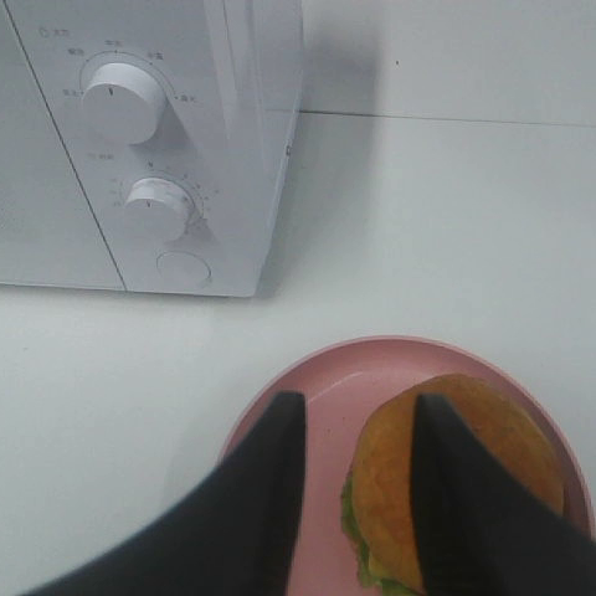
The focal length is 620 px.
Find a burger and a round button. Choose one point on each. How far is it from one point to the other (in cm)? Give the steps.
Burger: pixel (375, 497), depth ≈ 28.4 cm
Round button: pixel (123, 102), depth ≈ 30.1 cm
Difference in the image plane ≈ 22.1 cm
Depth difference = 30.1 − 28.4 = 1.7 cm
Distance = √(difference in the image plane² + depth difference²) = √(22.1² + 1.7²) = 22.2 cm
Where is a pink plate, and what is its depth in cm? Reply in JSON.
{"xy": [350, 378], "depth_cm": 41.1}
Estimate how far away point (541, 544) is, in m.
0.069
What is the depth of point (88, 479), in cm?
37.5
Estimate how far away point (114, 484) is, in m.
0.373
